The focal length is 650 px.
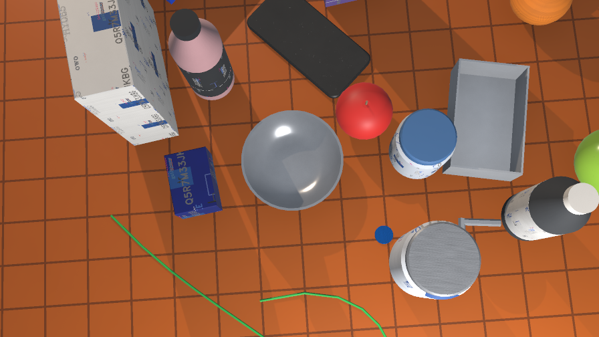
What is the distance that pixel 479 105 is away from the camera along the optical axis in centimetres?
83.2

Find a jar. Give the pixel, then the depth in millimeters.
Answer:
[435,261], 667 millimeters

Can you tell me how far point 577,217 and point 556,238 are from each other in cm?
15.5

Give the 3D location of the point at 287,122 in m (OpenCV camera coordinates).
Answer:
(-0.015, -0.058, 0.818)

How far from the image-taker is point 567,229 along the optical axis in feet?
2.221

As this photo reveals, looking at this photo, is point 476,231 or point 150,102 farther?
point 476,231

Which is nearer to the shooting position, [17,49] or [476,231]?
[476,231]

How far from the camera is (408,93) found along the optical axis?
840 mm

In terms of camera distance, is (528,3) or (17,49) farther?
(17,49)

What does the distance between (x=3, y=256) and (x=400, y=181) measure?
505mm

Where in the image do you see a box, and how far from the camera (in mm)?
(119, 66), 631 mm

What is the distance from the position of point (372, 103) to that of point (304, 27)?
153mm

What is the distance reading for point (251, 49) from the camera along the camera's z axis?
0.855 metres

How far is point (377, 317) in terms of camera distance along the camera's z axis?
31.19 inches

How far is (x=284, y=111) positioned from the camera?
80.5 centimetres

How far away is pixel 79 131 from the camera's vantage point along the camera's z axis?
2.759ft

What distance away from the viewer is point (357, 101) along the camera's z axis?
2.540 feet

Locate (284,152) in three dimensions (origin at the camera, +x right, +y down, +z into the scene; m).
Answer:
(-0.019, -0.020, 0.826)

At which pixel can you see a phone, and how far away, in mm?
[309,43], 846 mm

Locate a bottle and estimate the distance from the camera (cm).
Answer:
[200,55], 70.4 cm

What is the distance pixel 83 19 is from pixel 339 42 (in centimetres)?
33.5
